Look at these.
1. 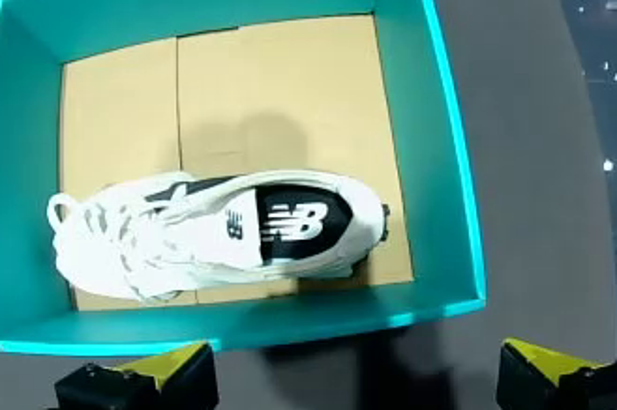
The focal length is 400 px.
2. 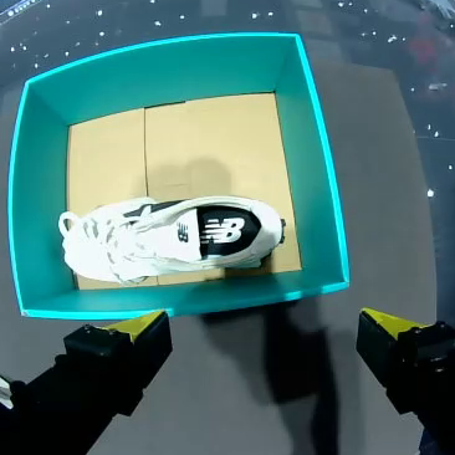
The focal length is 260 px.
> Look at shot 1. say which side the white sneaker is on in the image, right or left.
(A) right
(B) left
(B)
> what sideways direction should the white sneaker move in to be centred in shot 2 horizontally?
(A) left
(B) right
(B)
